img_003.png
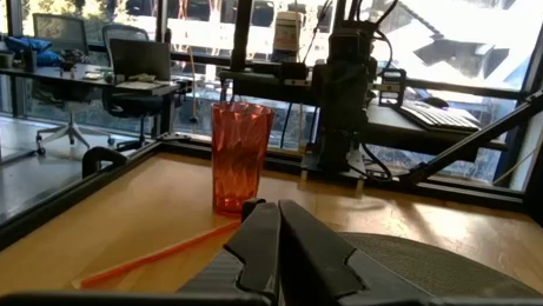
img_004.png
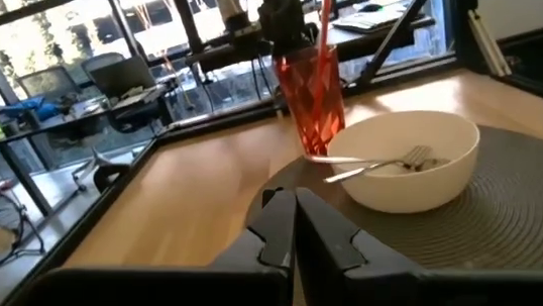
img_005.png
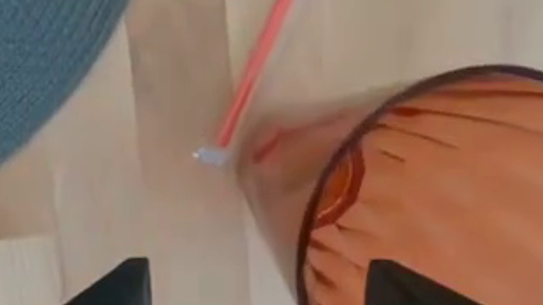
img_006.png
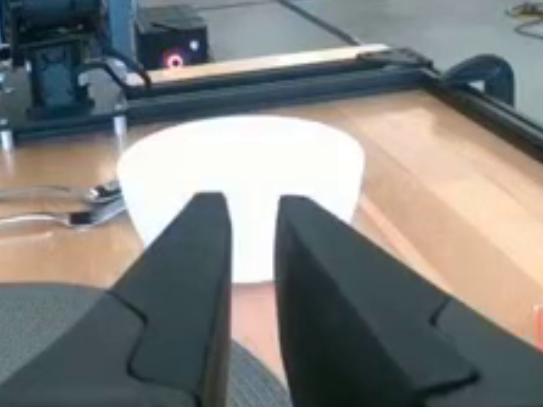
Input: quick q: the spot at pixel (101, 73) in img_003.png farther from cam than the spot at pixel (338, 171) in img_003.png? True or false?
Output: true
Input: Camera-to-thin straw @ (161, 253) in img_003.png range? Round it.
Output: 0.5 metres
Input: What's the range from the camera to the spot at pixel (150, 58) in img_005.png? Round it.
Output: 0.3 metres
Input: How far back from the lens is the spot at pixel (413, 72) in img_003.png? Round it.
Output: 2.8 metres
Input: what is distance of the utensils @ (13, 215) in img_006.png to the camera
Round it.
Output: 0.6 metres
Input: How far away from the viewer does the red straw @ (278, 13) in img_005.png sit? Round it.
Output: 0.3 metres
